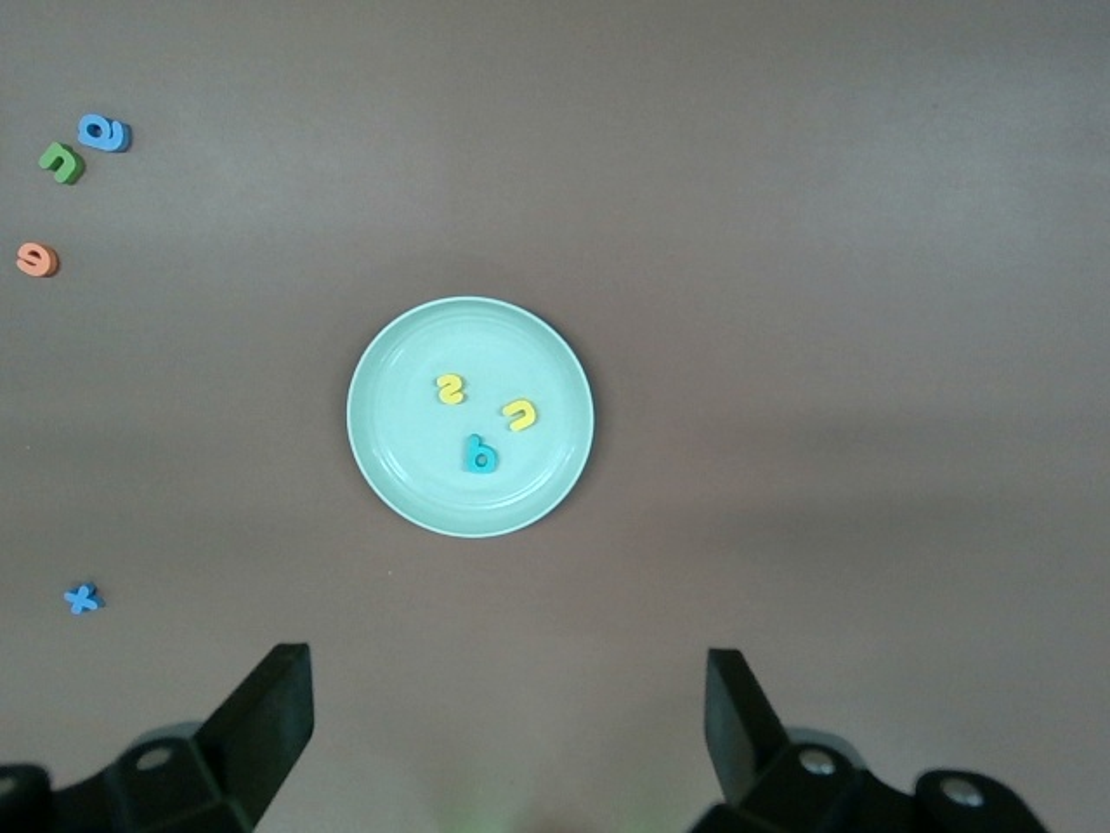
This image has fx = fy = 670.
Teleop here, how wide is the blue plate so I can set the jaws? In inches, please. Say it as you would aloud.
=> Eight inches.
